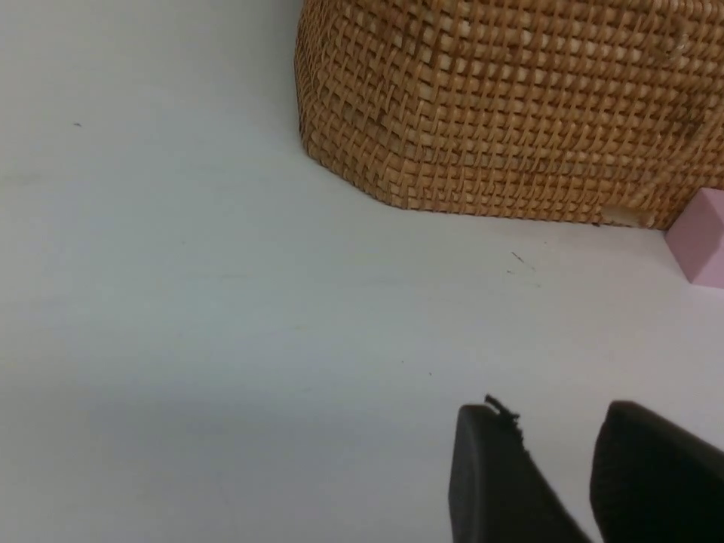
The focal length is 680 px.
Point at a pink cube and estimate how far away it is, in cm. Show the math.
Pixel: (716, 234)
Endpoints: (715, 190), (715, 286)
Apparent size = 286 - 190 = 96 px
Actual size ≈ 4.7 cm
Depth = focal length · actual size / apparent size = 680 · 4.7 / 96 = 33.3 cm
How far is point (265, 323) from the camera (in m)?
0.268
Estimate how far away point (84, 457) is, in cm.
21.6
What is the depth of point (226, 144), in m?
0.347
